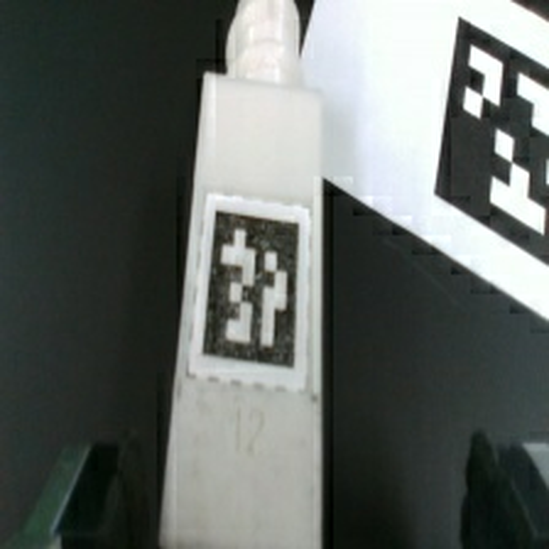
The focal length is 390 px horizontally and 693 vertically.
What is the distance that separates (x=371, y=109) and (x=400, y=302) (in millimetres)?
41

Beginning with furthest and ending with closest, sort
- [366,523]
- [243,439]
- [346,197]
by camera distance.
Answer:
[346,197], [366,523], [243,439]

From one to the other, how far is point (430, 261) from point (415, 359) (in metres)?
0.020

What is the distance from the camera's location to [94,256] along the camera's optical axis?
116mm

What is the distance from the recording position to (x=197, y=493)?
0.074m

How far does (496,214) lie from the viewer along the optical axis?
0.128 m

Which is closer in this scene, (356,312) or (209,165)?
(209,165)

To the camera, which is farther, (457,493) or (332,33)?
(332,33)

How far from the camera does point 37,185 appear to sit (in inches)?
4.75

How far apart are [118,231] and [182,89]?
3.5cm

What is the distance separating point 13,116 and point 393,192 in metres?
0.125

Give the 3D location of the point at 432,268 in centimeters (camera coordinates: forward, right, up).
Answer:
(12.1, 4.8, 0.0)

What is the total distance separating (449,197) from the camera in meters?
0.128

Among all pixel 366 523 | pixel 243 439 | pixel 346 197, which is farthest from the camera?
pixel 346 197

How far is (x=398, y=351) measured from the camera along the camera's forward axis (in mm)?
114

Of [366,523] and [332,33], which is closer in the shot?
[366,523]

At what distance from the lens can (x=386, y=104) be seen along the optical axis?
0.446 ft

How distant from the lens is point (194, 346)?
8.1 cm

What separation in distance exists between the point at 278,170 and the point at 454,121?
7.7 cm

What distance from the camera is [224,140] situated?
9.4 cm

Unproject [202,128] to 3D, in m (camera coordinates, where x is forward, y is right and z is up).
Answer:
(0.094, -0.019, 0.019)

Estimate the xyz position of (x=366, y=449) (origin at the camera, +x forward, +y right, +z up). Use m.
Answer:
(0.107, 0.024, -0.028)

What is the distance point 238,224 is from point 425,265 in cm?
6.5
